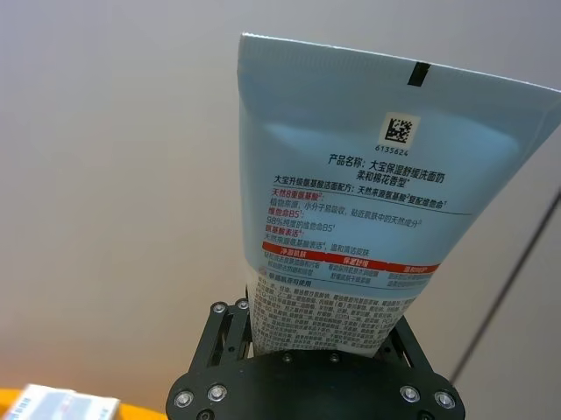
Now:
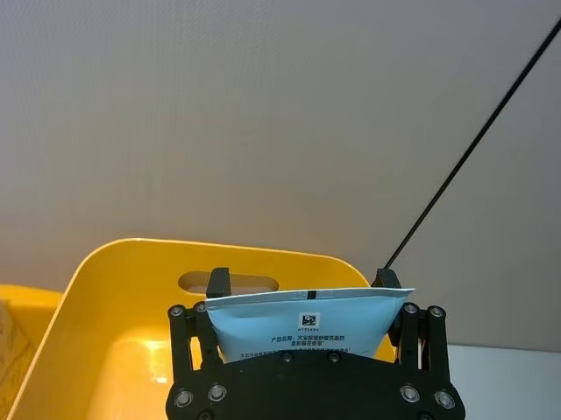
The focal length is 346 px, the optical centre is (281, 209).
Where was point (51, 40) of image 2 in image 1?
[200, 237]
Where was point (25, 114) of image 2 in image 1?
[170, 277]
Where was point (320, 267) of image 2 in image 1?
hidden
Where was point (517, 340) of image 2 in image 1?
out of view
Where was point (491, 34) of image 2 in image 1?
[493, 231]
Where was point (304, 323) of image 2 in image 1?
moved
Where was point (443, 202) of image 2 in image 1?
[481, 347]
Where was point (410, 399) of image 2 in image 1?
on the gripper
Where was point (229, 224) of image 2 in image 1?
hidden
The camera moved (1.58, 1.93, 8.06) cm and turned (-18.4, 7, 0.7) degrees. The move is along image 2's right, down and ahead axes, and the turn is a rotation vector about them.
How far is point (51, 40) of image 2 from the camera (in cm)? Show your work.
Same point in image 1: (200, 237)
Lens distortion: small
Without the rotation = (200, 237) rotated by (18.4, -7, -0.7) degrees = (150, 124)
Parallax in x = 150 - 51 = 99 px
Pixels from centre = 150 - 281 = -131 px
Depth = (focal length * move right - pixels from centre * move ahead) / parallax = (346 * 1.58 - (-131) * 8.06) / 99 = (546.68 - (-1055.86)) / 99 = 1602.54 / 99 = 16.2 cm
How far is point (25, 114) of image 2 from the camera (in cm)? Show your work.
Same point in image 1: (170, 277)
Lens distortion: small
Without the rotation = (170, 277) rotated by (18.4, -7, -0.7) degrees = (123, 167)
Parallax in x = 123 - 25 = 98 px
Pixels from centre = 123 - 281 = -158 px
Depth = (focal length * move right - pixels from centre * move ahead) / parallax = (346 * 1.58 - (-158) * 8.06) / 98 = (546.68 - (-1273.48)) / 98 = 1820.16 / 98 = 18.6 cm
